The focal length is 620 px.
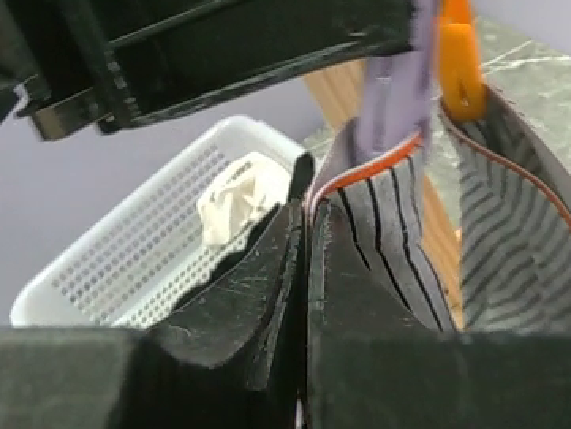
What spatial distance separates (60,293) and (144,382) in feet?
2.507

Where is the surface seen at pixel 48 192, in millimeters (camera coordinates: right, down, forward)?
(-290, -29, 787)

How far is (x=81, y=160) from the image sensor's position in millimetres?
779

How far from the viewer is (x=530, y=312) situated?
0.568 ft

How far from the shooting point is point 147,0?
171mm

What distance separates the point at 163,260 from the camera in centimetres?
79.1

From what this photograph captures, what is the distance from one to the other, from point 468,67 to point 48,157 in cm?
68.4

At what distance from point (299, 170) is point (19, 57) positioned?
46.7cm

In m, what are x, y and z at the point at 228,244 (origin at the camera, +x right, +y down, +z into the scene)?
(-0.067, 0.034, 0.763)

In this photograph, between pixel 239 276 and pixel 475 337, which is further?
pixel 239 276

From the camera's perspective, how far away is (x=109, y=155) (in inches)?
31.00

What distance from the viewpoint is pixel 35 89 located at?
17.1cm

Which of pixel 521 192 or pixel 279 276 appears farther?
pixel 521 192

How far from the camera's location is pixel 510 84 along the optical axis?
72.2 cm

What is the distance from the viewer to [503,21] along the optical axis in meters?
0.801

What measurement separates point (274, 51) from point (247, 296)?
87 mm

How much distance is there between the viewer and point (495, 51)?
773 mm

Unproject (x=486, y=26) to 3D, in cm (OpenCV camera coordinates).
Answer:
(27.6, -25.8, 81.5)

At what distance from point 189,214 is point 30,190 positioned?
0.628 feet

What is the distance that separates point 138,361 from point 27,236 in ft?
2.739

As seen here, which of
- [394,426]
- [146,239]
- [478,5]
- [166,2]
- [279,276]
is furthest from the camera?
[478,5]

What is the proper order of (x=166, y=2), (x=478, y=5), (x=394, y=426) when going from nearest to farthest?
(x=394, y=426)
(x=166, y=2)
(x=478, y=5)

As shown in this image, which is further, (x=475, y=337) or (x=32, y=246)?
(x=32, y=246)
